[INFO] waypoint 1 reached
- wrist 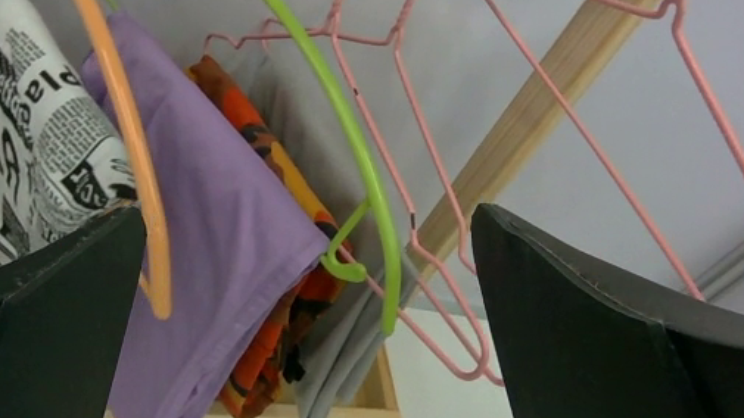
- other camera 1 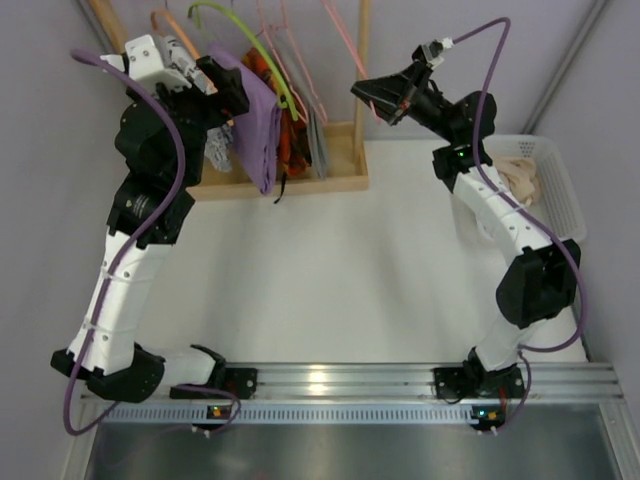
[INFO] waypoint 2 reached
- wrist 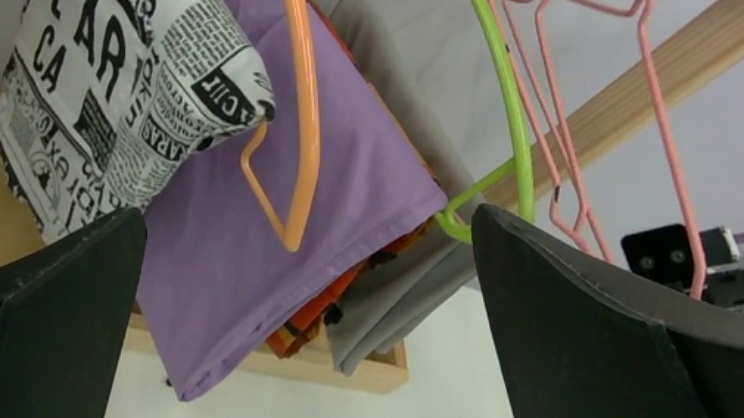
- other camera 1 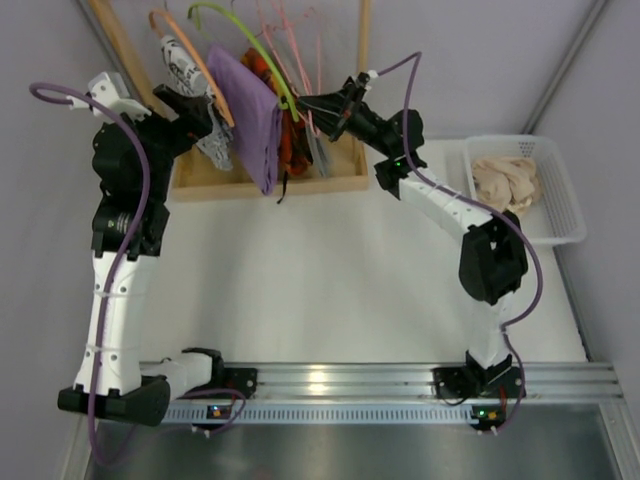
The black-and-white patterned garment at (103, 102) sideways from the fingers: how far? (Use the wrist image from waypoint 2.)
Close to 0.131 m to the left.
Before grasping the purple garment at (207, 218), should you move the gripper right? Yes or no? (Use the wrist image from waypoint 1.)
no
